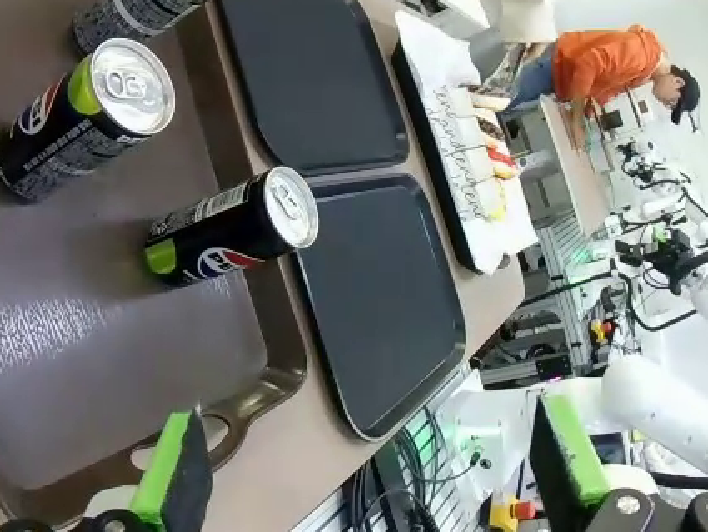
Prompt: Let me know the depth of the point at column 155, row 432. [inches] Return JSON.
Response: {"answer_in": 14.6}

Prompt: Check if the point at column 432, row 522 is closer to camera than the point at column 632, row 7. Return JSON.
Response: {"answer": true}

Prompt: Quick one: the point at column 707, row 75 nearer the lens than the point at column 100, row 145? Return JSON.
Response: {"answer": false}

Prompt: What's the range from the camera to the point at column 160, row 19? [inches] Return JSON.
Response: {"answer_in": 13.9}

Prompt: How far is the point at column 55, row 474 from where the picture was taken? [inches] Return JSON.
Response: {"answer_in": 12.0}

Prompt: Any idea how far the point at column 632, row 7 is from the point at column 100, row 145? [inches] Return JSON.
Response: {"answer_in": 140.0}

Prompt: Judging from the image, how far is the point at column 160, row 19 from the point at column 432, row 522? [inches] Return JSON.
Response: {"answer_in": 33.1}

